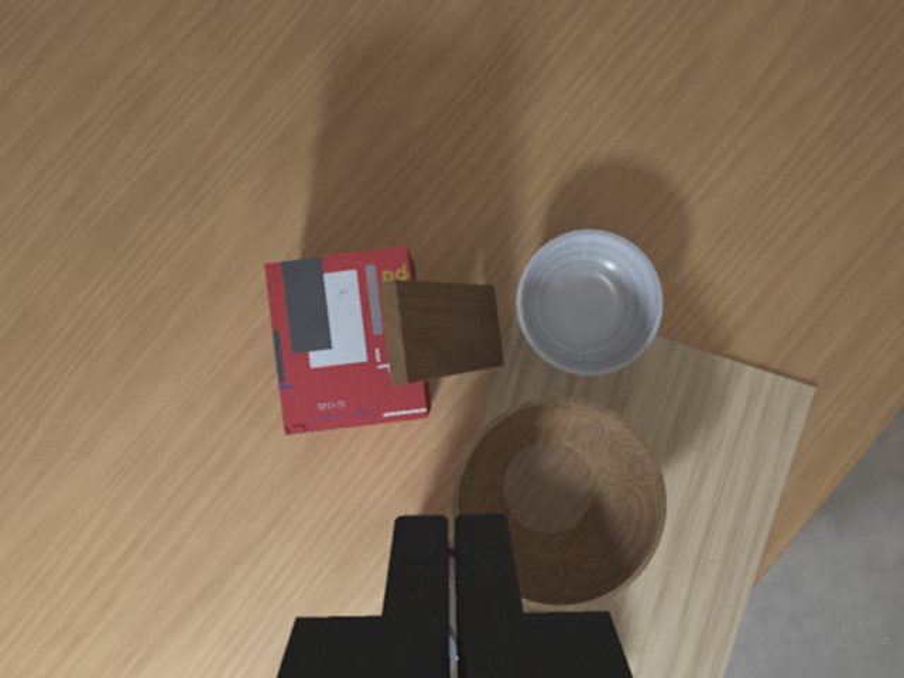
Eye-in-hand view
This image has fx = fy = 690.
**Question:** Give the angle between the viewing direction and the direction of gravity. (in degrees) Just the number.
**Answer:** 1

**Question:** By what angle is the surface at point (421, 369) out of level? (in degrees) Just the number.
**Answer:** 61

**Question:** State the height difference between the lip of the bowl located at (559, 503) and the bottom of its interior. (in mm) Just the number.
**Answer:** 48

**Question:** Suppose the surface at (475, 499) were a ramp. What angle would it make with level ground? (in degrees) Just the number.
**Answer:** 58

